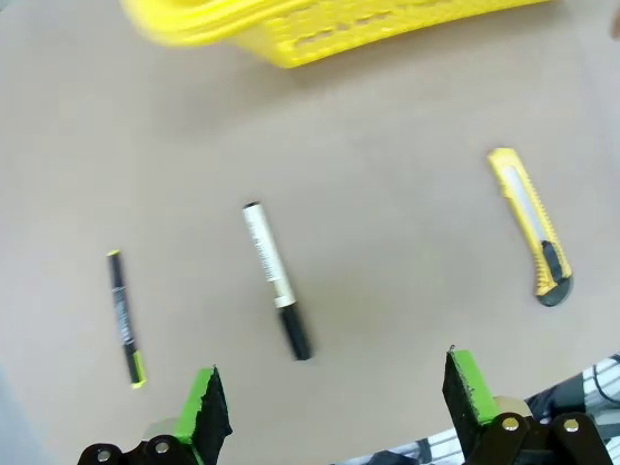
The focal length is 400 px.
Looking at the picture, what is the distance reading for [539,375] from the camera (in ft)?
1.051

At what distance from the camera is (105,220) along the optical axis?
0.339m

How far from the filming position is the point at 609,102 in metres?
0.285

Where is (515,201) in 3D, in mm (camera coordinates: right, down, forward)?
(168, -26, 299)

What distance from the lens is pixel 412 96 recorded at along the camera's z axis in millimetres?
304

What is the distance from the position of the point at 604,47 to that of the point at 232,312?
42.9 cm

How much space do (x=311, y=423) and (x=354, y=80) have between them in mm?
303

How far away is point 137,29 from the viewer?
0.317 metres

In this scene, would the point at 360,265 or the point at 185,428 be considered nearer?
the point at 185,428

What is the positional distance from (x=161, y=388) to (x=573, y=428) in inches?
14.27

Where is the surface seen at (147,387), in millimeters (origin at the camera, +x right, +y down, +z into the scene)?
(-161, 153, 356)

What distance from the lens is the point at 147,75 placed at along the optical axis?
1.053 feet

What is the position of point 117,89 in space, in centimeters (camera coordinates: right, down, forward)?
(-17.6, -13.3, 32.5)

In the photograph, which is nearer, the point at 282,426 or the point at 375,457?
the point at 282,426

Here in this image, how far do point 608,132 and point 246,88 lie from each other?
327 millimetres

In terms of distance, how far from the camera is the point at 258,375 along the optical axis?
34.3 centimetres

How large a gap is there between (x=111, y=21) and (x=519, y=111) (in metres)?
0.380

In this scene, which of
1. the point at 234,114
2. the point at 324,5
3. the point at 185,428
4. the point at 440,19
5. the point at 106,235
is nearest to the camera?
the point at 185,428

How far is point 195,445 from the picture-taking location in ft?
0.335

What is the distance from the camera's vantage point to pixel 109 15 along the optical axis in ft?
1.042

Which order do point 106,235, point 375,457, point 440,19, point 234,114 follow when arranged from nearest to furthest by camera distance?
point 440,19 < point 234,114 < point 106,235 < point 375,457

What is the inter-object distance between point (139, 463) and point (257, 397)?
0.882 feet
